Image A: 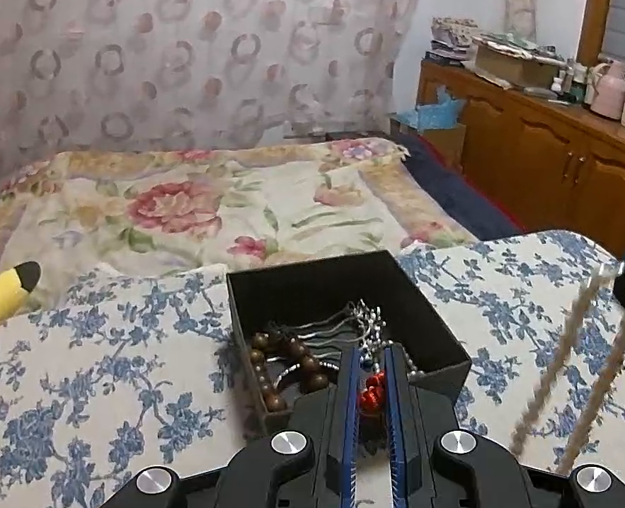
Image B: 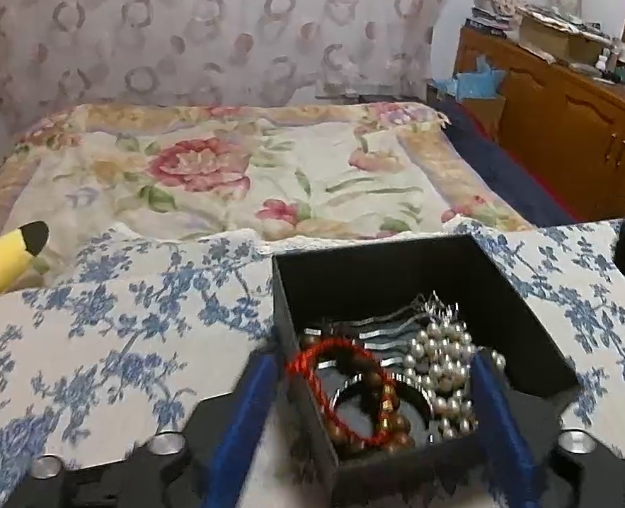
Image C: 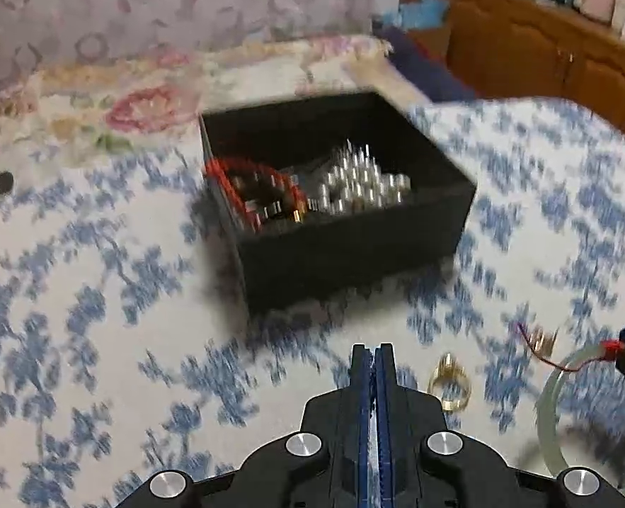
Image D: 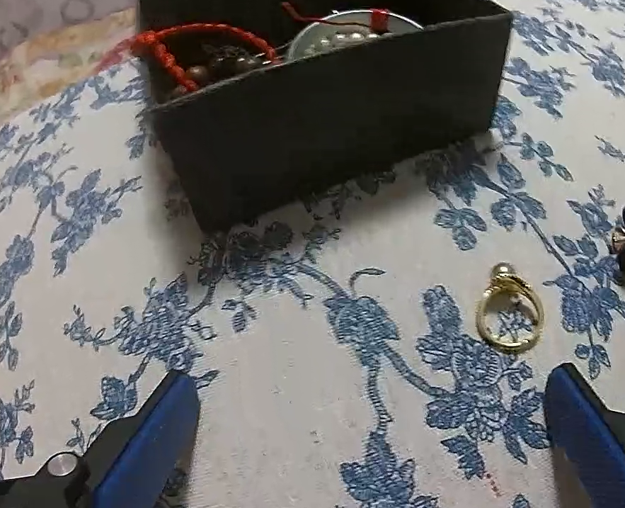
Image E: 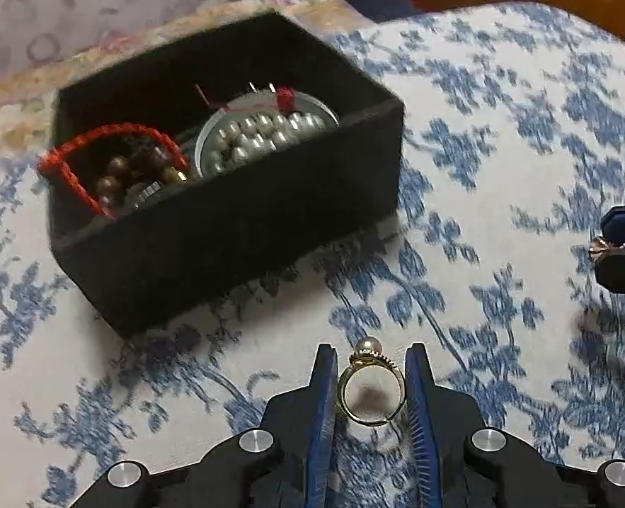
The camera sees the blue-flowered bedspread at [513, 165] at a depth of 0.200 meters.
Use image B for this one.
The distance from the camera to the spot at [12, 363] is 0.232 meters.
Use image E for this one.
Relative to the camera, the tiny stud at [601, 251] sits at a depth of 0.121 meters.
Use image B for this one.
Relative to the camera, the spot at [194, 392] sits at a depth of 0.233 meters.
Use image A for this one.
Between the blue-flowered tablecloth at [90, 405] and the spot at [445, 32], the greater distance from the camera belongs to the spot at [445, 32].
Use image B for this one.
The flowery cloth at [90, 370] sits 0.237 meters from the camera.
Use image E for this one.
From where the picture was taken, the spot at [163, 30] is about 1.129 meters away.
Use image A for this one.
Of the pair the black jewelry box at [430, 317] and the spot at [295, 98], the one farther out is the spot at [295, 98].
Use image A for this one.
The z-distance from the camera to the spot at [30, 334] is 0.319 meters.
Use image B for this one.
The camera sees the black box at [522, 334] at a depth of 0.219 meters.
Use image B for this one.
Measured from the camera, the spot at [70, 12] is 1.485 meters away.
